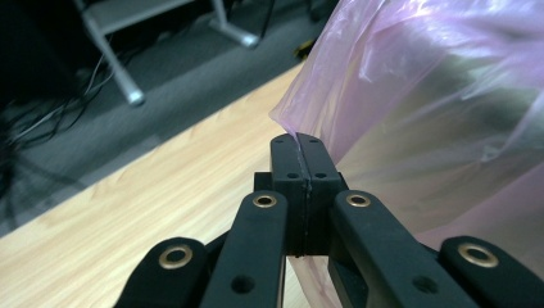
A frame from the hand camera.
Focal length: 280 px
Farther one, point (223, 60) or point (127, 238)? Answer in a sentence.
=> That would be point (223, 60).
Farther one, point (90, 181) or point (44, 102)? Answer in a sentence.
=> That would be point (44, 102).
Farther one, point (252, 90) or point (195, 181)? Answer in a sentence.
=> That would be point (252, 90).
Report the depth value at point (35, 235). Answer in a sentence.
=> The camera is 268 mm from point (35, 235).
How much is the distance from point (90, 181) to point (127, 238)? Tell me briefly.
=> Just about 1110 mm.
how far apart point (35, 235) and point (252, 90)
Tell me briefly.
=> roughly 1279 mm
